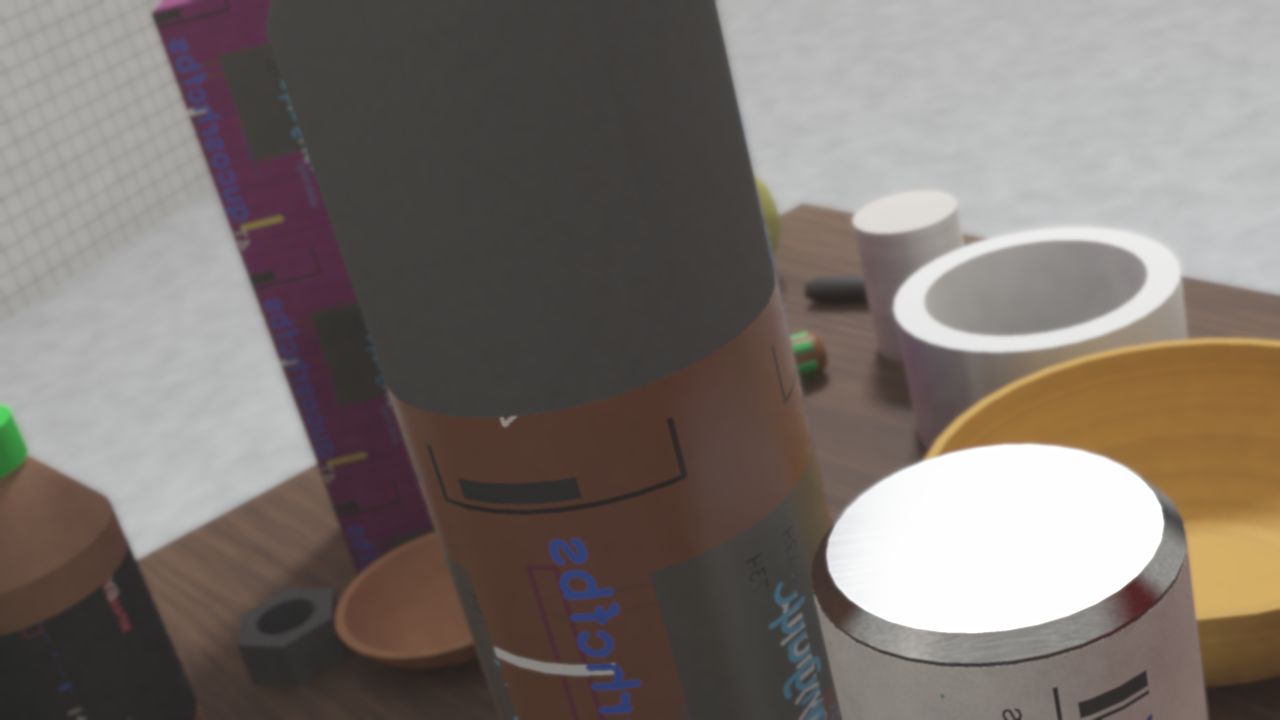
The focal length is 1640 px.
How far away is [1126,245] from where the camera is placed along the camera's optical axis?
578 mm

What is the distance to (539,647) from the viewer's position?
1.147 ft

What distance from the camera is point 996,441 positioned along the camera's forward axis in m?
0.505

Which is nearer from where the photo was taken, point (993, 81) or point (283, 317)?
point (283, 317)

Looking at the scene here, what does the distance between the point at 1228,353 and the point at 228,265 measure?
3486 millimetres

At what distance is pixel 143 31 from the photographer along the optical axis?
421.2cm

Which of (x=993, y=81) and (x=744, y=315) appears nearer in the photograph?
(x=744, y=315)

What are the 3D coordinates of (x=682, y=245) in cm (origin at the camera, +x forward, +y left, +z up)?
(31.5, -0.8, 2.2)

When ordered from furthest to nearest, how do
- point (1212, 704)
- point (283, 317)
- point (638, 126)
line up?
1. point (283, 317)
2. point (1212, 704)
3. point (638, 126)

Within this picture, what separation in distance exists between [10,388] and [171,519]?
3.050 feet

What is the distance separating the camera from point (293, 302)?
54.6cm

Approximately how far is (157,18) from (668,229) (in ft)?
0.849

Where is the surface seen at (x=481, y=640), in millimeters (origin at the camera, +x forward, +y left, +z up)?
(367, 35, -63)

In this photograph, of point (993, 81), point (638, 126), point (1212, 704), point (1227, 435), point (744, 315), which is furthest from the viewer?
point (993, 81)

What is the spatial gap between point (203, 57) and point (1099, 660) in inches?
13.35

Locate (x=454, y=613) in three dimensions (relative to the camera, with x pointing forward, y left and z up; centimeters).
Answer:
(55.0, 6.2, -8.5)

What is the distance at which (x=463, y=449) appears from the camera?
33.1 cm

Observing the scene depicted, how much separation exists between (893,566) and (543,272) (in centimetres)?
9.1

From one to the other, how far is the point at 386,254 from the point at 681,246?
0.057m

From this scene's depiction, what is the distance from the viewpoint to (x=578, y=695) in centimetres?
35.2

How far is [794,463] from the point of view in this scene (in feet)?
1.156

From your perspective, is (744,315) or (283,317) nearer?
(744,315)

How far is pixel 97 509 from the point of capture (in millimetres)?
481
